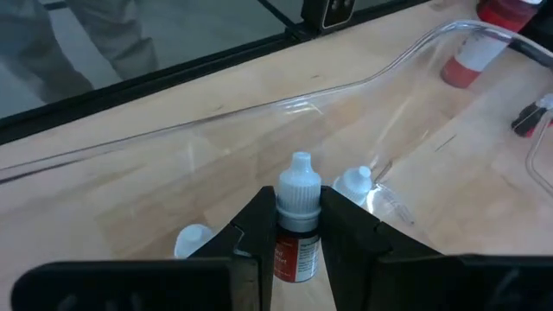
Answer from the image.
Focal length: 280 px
Report the depth value at the spot at x=460, y=207.
1: 0.192 m 2: 0.042 m 3: 0.090 m
=> 1
dist the spot at x=256, y=99 to the spot at x=460, y=207?
1: 0.164 m 2: 0.329 m
=> 1
Which one is less deep in the scene, the spot at x=444, y=238 or the spot at x=292, y=178?
1: the spot at x=444, y=238 2: the spot at x=292, y=178
=> 2
So how far away from us is the spot at x=195, y=191 in this picture?
1: 0.337 m 2: 0.166 m 3: 0.685 m
=> 2
